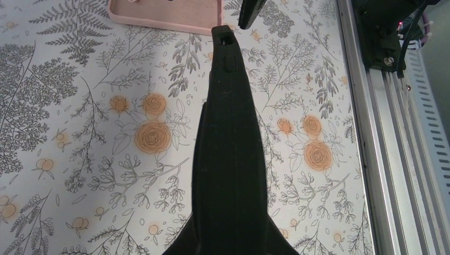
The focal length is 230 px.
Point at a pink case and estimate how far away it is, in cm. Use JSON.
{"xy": [191, 16], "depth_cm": 32.7}
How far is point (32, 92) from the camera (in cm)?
24.8
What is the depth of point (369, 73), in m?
0.36
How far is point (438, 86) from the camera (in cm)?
37.6
